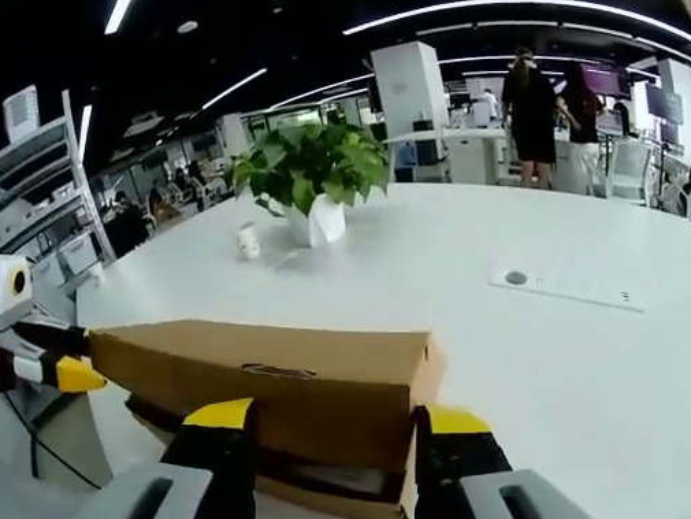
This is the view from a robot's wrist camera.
(1) what depth is the lid at (268, 369) at
Solution: approx. 11.3 cm
(2) From this vantage point, how far off is the surface at (163, 303)?
Solution: approx. 60.1 cm
(3) Let me know the depth of the flat white sheet at (565, 286).
Solution: approx. 37.1 cm
(4) what is distance of the surface at (575, 263) to the camera
Solution: approx. 41.3 cm
(5) does the surface at (100, 245) sit further than 300 cm away from the lens
True or false?
Solution: false
(6) Find the distance between the surface at (567, 277) and the camera.
Solution: approx. 39.0 cm
